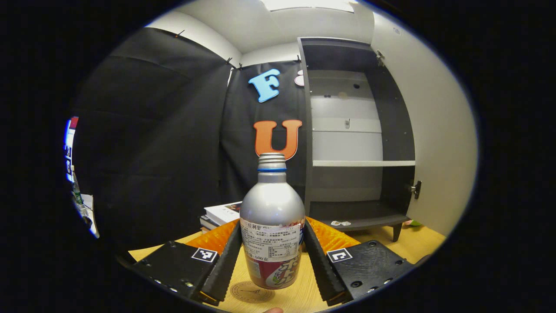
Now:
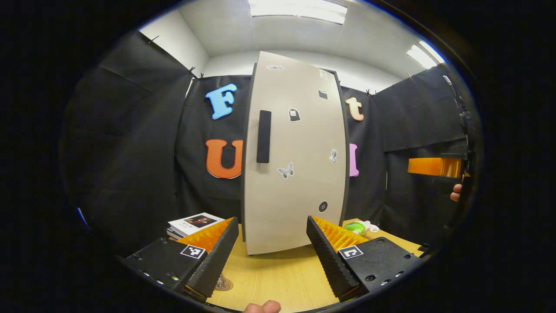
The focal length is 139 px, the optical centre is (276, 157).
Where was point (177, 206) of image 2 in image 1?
[220, 192]
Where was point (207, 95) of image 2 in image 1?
[250, 81]
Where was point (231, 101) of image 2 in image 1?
[276, 84]
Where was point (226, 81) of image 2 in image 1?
[267, 67]
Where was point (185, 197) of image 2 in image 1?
[229, 183]
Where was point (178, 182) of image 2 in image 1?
[223, 168]
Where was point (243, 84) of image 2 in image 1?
[284, 68]
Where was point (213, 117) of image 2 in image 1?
[260, 100]
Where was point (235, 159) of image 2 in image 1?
[287, 139]
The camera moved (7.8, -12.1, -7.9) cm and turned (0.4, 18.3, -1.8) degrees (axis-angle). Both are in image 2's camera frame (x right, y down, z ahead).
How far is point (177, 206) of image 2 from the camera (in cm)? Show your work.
Match in image 1: (220, 192)
Lens distortion: too large to triangulate
Estimated depth ≈ 73.6 cm
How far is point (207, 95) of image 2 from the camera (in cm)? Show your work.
Match in image 1: (250, 81)
Lens distortion: too large to triangulate
Estimated depth ≈ 89.6 cm
